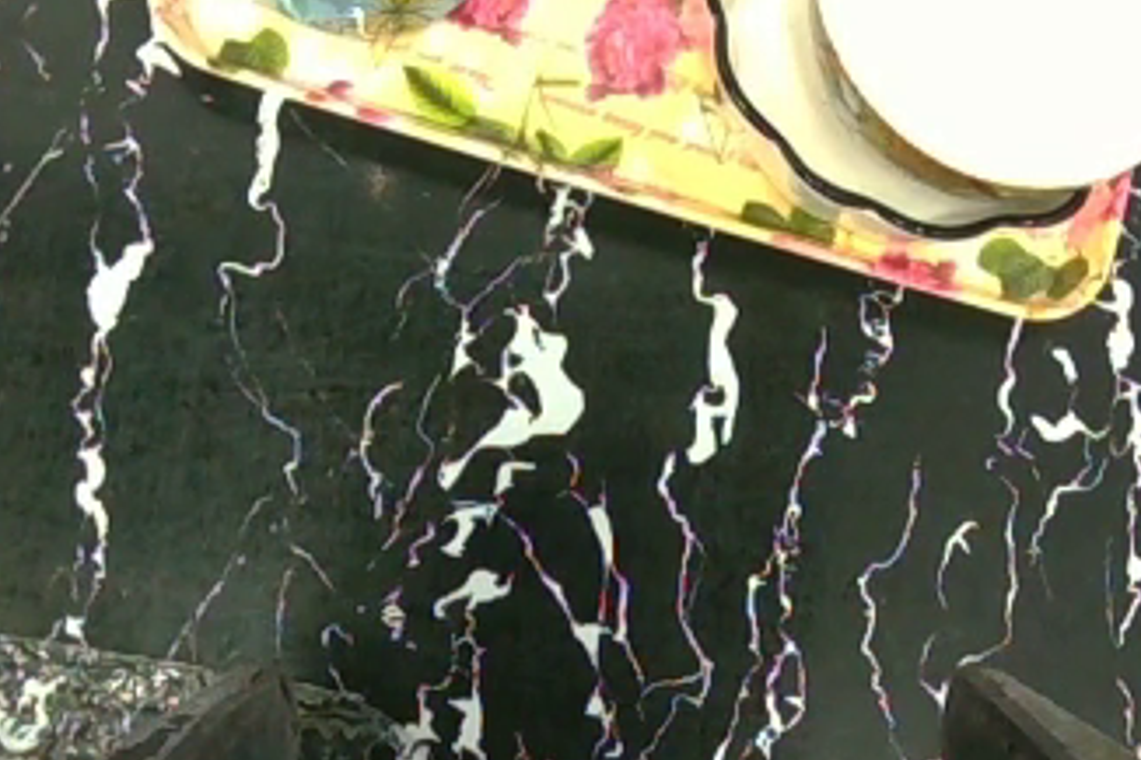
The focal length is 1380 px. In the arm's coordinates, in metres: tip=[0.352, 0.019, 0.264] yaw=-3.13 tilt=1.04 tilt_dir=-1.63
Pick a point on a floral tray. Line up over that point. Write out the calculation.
Floral tray: pixel (568, 75)
Spot straight below the gripper: (534, 742)
Offset right in the image ≈ 0.008 m
Offset up in the image ≈ 0.199 m
Image right, in the arm's axes = (cos(yaw), sin(yaw)) = (cos(-3.13), sin(-3.13)) = (-1.000, -0.012)
Image up, in the arm's axes = (-sin(yaw), cos(yaw)) = (0.012, -1.000)
Move = offset right × image right + offset up × image up = 0.008 × (-1.000, -0.012) + 0.199 × (0.012, -1.000) = (-0.006, -0.199) m
Goal = tip + move = (0.352, 0.019) + (-0.006, -0.199) = (0.346, -0.180) m
Distance to move = √((-0.006)² + (-0.199)²) = 0.199 m
Lined up already (within 0.02 m)? 0.199 ≥ 0.02, so no
